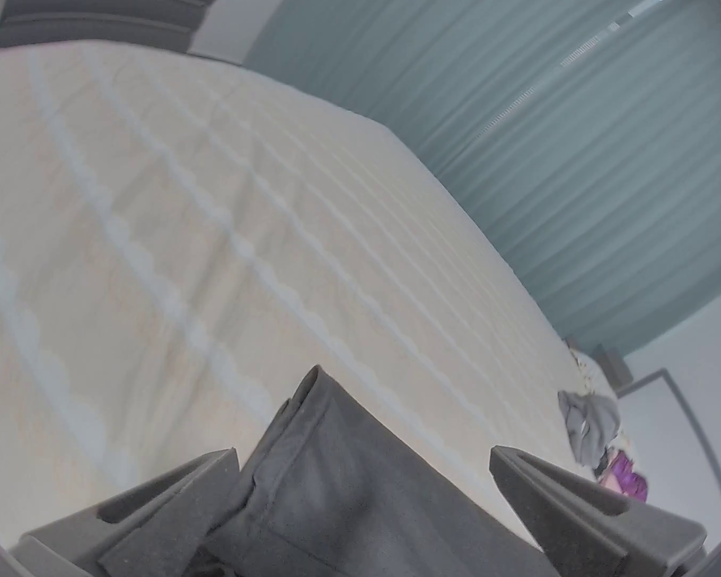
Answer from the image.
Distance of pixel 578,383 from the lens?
Approximately 35.4 inches
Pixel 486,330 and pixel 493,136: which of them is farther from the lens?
Pixel 493,136
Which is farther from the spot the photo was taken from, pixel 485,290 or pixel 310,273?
Pixel 485,290
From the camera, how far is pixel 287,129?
Approximately 15.9 inches
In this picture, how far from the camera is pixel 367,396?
Approximately 7.8 inches
